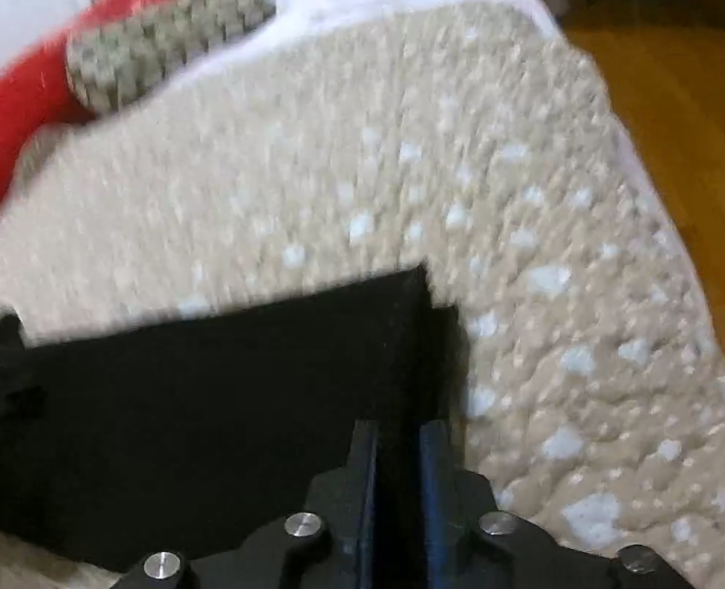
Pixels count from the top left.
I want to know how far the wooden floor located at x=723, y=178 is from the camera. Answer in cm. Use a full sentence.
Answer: In this image, the depth of the wooden floor located at x=723, y=178 is roughly 96.7 cm.
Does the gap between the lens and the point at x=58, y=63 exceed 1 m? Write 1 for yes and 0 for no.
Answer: 0
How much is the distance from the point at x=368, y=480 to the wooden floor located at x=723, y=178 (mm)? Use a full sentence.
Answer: The straight-line distance between the point at x=368, y=480 and the wooden floor located at x=723, y=178 is 1393 mm.
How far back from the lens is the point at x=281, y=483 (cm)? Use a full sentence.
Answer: The camera is separated from the point at x=281, y=483 by 13.3 cm.
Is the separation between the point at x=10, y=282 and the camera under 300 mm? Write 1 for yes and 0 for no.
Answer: 0
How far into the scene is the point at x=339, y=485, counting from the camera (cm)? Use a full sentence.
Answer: The camera sees the point at x=339, y=485 at a depth of 8.5 cm.
